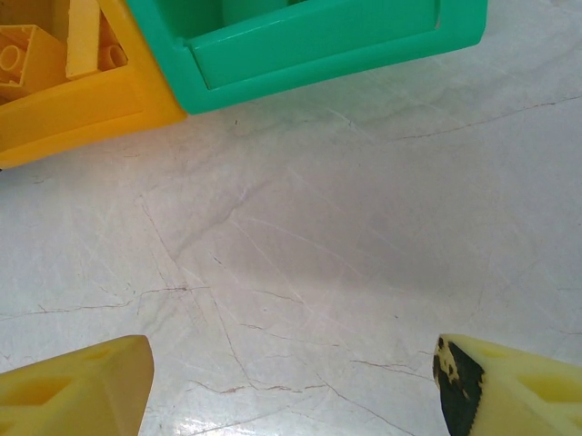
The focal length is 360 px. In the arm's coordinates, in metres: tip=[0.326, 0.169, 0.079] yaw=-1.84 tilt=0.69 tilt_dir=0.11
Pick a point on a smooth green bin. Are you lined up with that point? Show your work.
Smooth green bin: pixel (225, 52)
Going straight down, the gripper lands at: (336, 324)
Offset right in the image ≈ -0.031 m
Offset up in the image ≈ 0.106 m
Image right, in the arm's axes = (cos(yaw), sin(yaw)) = (cos(-1.84), sin(-1.84)) = (-0.266, -0.964)
Image up, in the arm's axes = (-sin(yaw), cos(yaw)) = (0.964, -0.266)
Move = offset right · image right + offset up · image up = -0.031 · (-0.266, -0.964) + 0.106 · (0.964, -0.266) = (0.110, 0.002) m
Target = tip + move = (0.326, 0.169) + (0.110, 0.002) = (0.436, 0.171) m
Distance to move = √(0.110² + 0.002²) = 0.110 m
Lined up (within 0.02 m)? 0.110 ≥ 0.02, so no
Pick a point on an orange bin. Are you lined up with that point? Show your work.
Orange bin: pixel (82, 79)
Going straight down, the gripper lands at: (336, 324)
Offset right in the image ≈ -0.100 m
Offset up in the image ≈ 0.108 m
Image right, in the arm's axes = (cos(yaw), sin(yaw)) = (cos(-1.84), sin(-1.84)) = (-0.266, -0.964)
Image up, in the arm's axes = (-sin(yaw), cos(yaw)) = (0.964, -0.266)
Move = offset right · image right + offset up · image up = -0.100 · (-0.266, -0.964) + 0.108 · (0.964, -0.266) = (0.131, 0.068) m
Target = tip + move = (0.326, 0.169) + (0.131, 0.068) = (0.457, 0.237) m
Distance to move = √(0.131² + 0.068²) = 0.148 m
Lined up (within 0.02 m)? 0.148 ≥ 0.02, so no
